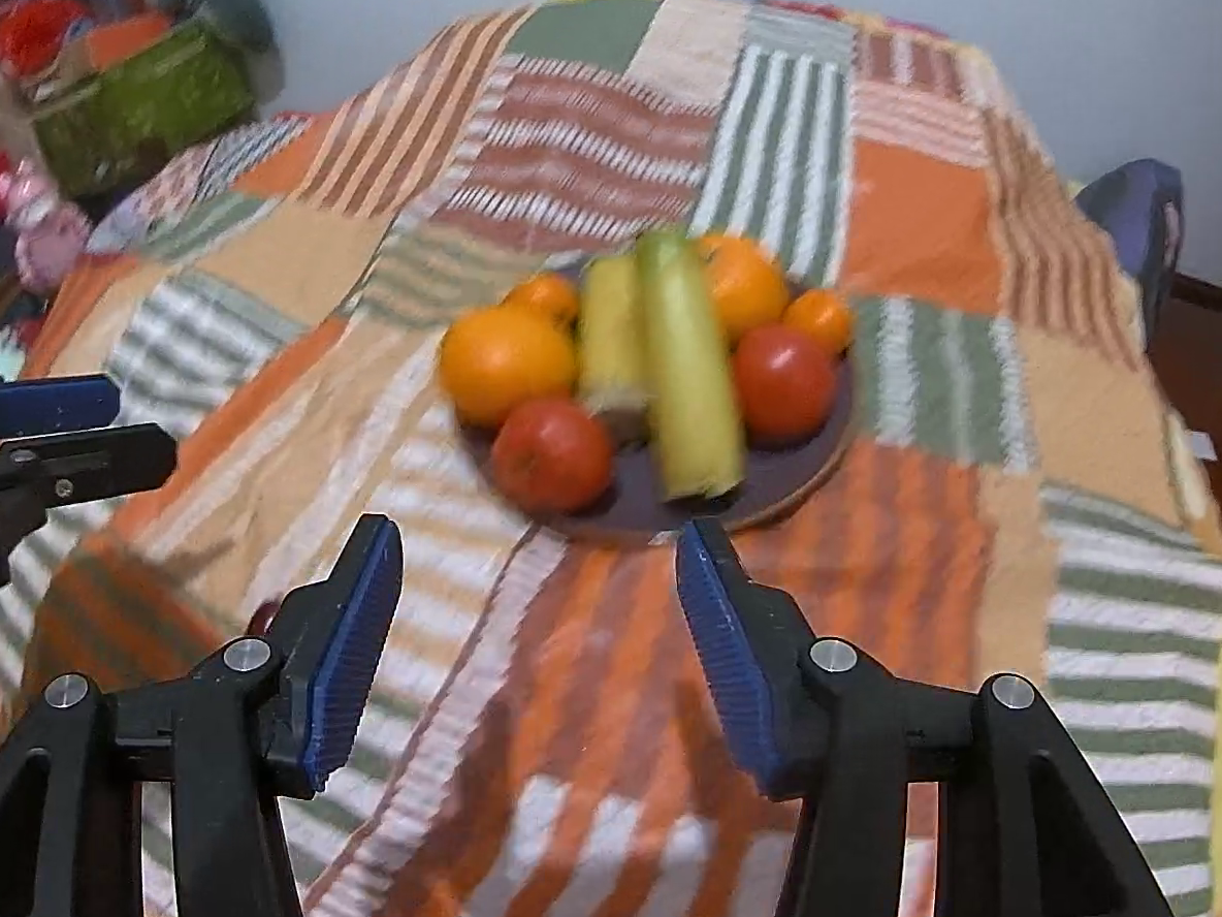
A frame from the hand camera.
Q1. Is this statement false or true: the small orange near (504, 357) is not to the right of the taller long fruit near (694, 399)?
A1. true

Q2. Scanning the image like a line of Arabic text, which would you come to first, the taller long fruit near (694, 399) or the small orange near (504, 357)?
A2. the taller long fruit

